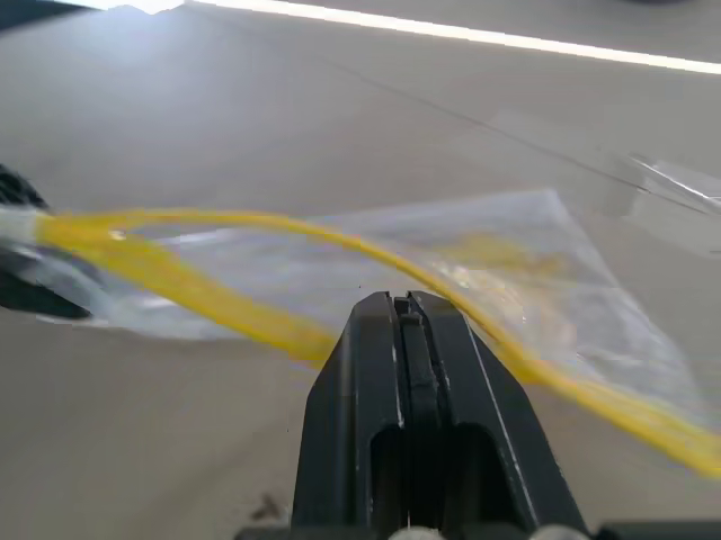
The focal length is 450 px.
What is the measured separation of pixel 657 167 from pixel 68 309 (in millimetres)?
272

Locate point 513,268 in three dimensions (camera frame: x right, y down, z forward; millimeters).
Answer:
(61, -1, 169)

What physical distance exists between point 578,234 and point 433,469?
160 mm

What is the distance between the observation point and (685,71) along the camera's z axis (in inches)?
11.35

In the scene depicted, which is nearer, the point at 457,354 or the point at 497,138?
the point at 457,354

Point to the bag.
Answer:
(473, 264)

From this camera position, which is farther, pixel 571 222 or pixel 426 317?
pixel 571 222

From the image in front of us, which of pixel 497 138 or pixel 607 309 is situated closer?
pixel 607 309

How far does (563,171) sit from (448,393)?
0.199 metres

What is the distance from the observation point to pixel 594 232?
19.1 centimetres

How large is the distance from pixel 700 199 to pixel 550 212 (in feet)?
0.234

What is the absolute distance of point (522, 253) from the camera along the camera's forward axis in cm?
17.8

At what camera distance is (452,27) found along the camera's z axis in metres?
0.370

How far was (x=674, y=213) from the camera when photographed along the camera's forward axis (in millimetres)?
197

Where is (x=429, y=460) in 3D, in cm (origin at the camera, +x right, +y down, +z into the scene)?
(1.0, 2.6, 6.1)

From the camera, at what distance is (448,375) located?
64mm

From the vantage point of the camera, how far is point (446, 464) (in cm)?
6.1

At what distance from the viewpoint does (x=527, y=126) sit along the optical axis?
0.256 metres
